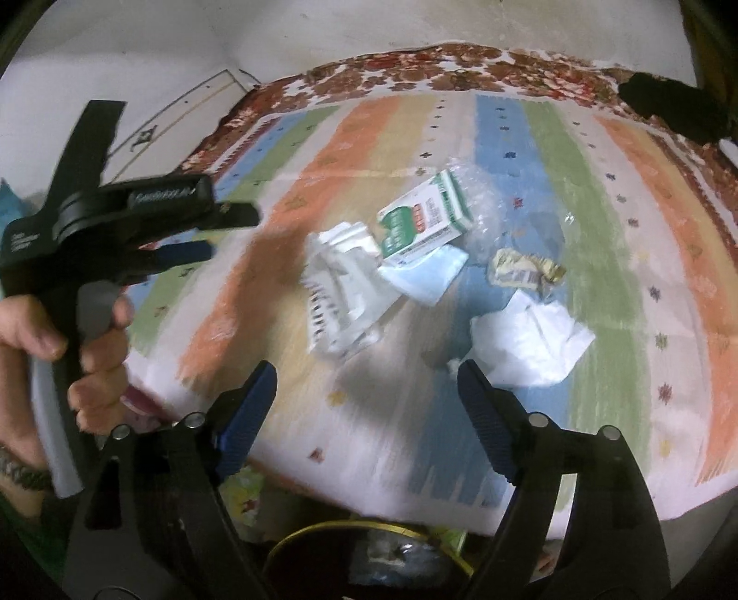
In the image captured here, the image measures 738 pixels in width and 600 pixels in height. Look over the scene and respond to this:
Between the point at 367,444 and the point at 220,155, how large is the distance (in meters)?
0.908

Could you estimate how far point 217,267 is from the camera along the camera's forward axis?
0.399 meters

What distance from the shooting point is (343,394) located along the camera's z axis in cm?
24.0

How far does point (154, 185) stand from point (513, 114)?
2.176 feet

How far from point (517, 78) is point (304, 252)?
83.3 centimetres

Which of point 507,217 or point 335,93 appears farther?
point 335,93

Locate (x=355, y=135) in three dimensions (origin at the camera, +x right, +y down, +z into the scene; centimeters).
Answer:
(-2.4, -33.9, 55.0)

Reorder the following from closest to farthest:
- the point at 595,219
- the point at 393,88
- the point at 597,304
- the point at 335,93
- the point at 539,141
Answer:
the point at 597,304, the point at 595,219, the point at 539,141, the point at 393,88, the point at 335,93

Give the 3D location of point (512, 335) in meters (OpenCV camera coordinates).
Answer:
(0.128, 0.038, 0.223)

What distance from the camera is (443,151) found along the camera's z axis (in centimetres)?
43.1

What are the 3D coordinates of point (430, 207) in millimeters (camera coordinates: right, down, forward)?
(64, -84, 271)

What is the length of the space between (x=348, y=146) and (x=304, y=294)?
36.3cm

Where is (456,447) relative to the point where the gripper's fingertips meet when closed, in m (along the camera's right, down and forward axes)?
(0.069, 0.085, 0.060)

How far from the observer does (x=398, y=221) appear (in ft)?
0.978

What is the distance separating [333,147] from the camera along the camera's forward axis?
0.539m

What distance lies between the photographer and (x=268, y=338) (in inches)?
11.70

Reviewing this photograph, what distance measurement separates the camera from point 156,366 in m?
0.313

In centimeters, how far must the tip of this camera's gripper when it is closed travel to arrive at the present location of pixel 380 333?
14.1

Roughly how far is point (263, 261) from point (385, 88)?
693 millimetres

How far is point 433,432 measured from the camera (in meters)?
0.201

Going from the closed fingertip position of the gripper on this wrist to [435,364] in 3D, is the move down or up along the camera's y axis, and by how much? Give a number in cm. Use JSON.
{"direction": "down", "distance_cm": 2.7}

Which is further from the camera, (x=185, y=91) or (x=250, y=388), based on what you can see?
(x=185, y=91)

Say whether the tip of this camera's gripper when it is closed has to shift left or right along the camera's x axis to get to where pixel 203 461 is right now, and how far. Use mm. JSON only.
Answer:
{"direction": "left", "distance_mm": 45}

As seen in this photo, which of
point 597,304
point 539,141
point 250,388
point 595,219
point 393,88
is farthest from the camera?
point 393,88

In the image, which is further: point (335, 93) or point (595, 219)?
point (335, 93)

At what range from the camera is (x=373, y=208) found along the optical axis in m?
0.387

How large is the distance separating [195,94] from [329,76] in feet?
1.959
